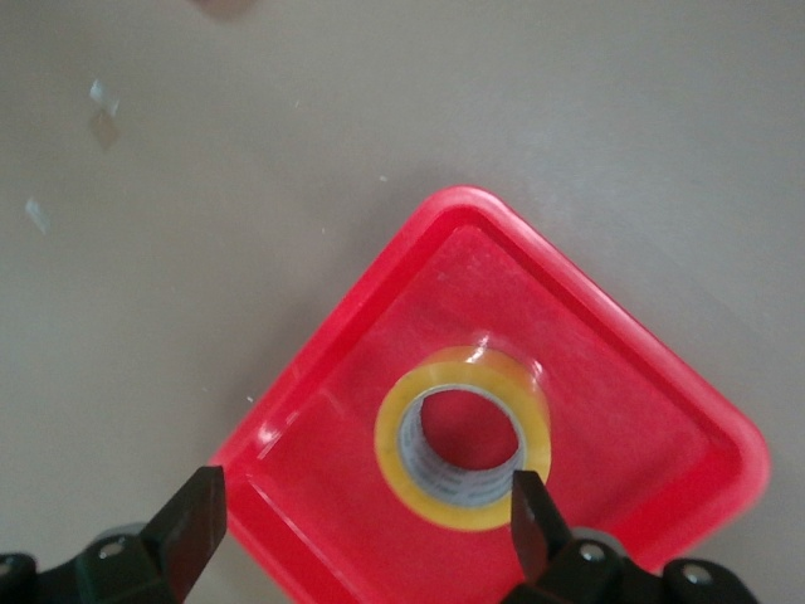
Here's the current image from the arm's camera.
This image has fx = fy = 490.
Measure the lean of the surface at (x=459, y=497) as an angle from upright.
2 degrees.
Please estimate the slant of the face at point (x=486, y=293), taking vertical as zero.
88 degrees.
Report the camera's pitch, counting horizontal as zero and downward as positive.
71 degrees.
